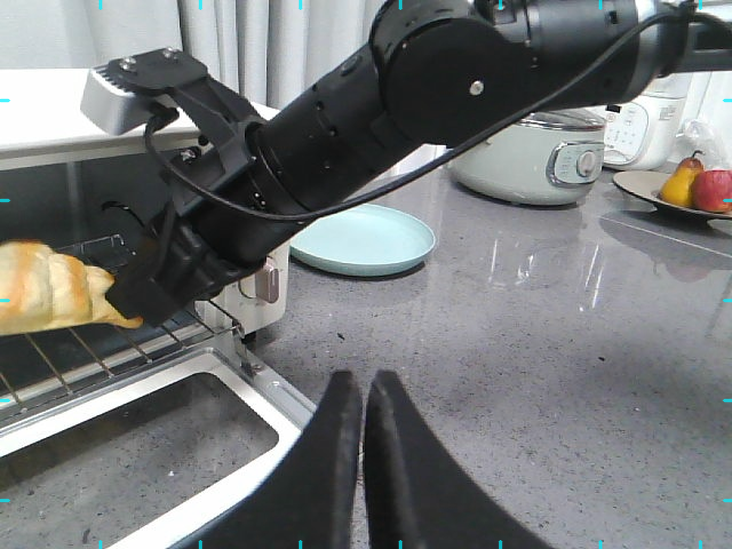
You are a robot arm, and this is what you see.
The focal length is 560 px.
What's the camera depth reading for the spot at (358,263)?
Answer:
60.5 cm from the camera.
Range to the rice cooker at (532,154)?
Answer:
Maybe 83.2 cm.
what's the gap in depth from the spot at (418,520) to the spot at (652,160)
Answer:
About 106.6 cm further away.
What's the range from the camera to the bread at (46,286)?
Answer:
It's roughly 29.9 cm from the lens.
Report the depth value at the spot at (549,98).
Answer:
The depth is 24.0 cm.
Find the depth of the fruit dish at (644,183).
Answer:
97.0 cm.
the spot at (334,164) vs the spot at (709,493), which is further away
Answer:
The spot at (709,493).
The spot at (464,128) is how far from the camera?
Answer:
Roughly 24.4 cm.
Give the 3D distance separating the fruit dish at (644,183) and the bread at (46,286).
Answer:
I'd say 93.8 cm.
